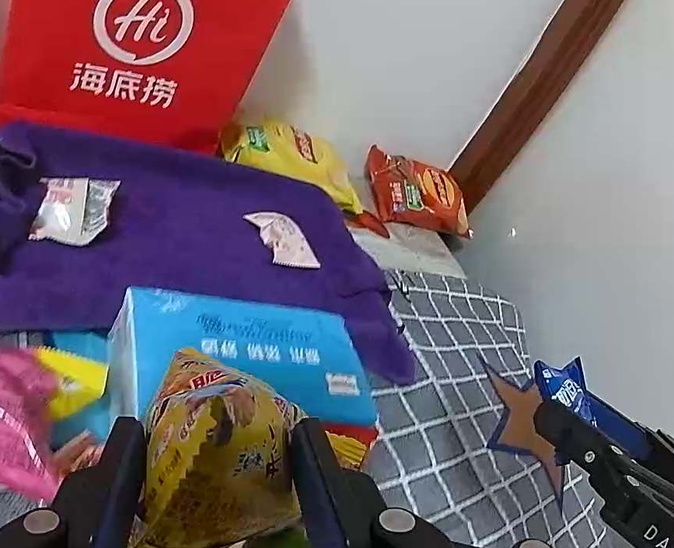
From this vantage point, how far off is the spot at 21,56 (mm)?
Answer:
The spot at 21,56 lies at roughly 308 millimeters from the camera.
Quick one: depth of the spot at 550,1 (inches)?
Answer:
Measured from the camera, the spot at 550,1 is 23.9 inches away.
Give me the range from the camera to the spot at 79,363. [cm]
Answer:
The distance between the lens and the spot at 79,363 is 21.4 centimeters.
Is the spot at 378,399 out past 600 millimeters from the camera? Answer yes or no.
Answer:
no
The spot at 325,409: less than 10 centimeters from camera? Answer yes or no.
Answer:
no
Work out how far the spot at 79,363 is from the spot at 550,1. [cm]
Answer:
A string stretched from the spot at 79,363 to the spot at 550,1 would measure 77.8 centimeters.
